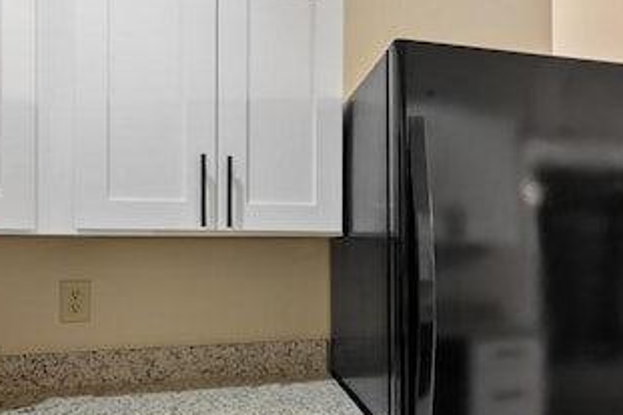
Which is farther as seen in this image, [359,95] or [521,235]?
[359,95]

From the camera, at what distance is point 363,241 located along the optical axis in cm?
169

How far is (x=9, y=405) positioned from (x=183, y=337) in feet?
1.64

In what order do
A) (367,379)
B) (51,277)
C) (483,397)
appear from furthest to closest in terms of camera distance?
(51,277) → (367,379) → (483,397)

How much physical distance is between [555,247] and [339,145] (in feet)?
2.33

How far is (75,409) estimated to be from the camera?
1739 mm

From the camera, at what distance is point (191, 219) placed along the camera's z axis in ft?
5.86

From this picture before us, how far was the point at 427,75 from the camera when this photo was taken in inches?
54.3

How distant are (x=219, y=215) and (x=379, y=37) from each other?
2.80ft

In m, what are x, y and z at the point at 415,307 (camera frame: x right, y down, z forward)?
(0.22, 0.21, 1.35)

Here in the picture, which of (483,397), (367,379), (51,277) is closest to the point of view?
(483,397)

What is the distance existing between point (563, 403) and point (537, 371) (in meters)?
0.10

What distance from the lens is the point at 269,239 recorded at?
215cm

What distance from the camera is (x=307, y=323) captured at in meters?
2.16

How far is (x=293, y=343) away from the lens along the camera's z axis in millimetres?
2132

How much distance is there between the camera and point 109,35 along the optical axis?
1.77 meters

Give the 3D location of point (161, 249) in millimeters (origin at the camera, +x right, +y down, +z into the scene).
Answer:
(-456, 133, 2100)

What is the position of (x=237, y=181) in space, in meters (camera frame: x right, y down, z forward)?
(-0.19, -0.07, 1.82)

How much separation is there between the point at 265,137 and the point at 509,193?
729mm

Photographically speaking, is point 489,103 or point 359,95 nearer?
point 489,103

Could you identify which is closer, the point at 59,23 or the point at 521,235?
the point at 521,235

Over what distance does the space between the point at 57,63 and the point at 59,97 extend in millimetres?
86

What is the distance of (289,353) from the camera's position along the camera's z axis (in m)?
2.13
